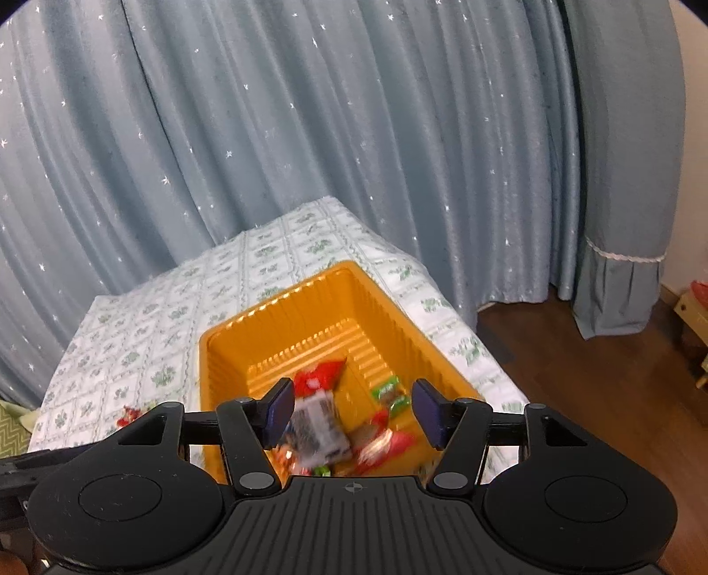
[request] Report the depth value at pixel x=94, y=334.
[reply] 65.9cm.
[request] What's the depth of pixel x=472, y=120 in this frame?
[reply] 90.6cm.
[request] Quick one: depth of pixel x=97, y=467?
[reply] 4.9cm.
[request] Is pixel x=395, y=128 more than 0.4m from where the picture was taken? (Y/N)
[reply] Y.
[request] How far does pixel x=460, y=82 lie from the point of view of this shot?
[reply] 80.2cm.
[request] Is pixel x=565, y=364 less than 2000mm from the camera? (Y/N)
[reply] Y.
